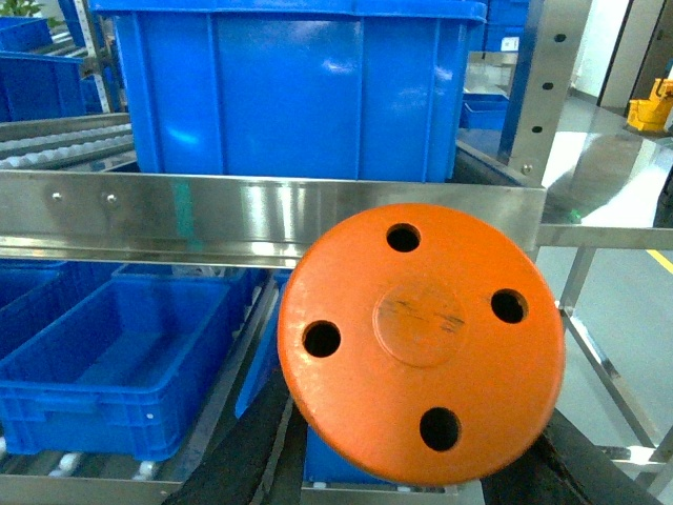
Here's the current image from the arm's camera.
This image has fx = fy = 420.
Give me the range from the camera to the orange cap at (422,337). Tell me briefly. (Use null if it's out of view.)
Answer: The z-distance from the camera to the orange cap at (422,337) is 2.5 inches.
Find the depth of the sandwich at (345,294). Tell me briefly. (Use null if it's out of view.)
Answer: null
